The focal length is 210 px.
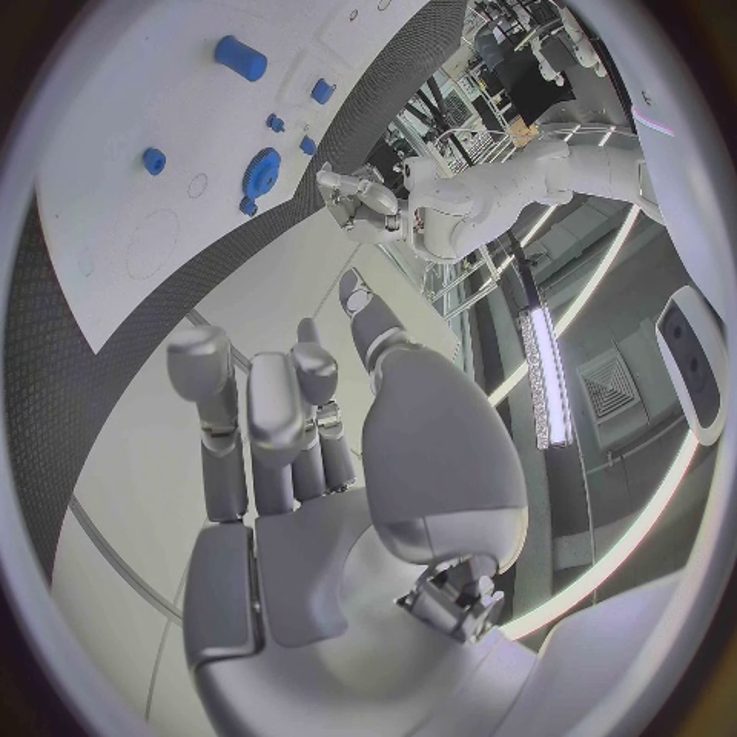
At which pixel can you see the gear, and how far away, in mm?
(263, 168), 201 mm

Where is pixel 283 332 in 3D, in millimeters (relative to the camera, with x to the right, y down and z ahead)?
(-497, -186, 1255)

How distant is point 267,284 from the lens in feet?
3.79

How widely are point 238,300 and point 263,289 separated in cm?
16.0

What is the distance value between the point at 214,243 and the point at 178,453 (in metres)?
1.00

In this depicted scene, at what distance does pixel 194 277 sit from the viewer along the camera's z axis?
24.1 cm

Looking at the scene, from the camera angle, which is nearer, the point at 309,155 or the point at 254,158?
the point at 254,158

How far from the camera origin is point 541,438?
0.46 meters

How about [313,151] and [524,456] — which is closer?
[313,151]

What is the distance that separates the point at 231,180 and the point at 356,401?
1437 mm

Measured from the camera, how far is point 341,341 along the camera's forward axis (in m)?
1.45

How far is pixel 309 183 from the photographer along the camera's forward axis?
39.9cm

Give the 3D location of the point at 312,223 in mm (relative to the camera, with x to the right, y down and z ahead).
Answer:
(-323, -766, 1215)

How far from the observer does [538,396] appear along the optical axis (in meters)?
0.49

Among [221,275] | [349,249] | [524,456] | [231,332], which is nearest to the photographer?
[221,275]

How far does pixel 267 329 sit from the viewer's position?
1.19 m

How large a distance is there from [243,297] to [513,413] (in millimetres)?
2747

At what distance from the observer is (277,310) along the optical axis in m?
1.22
